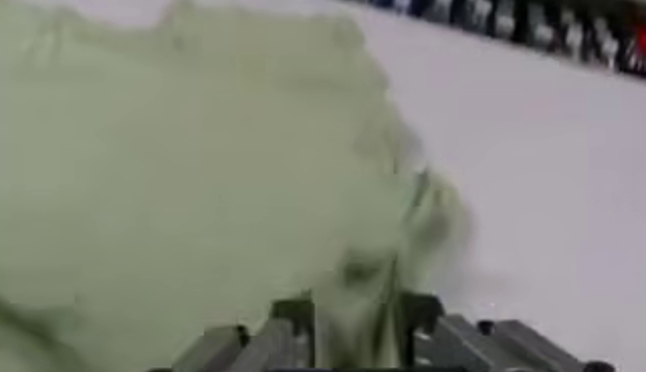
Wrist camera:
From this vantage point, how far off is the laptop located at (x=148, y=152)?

not found

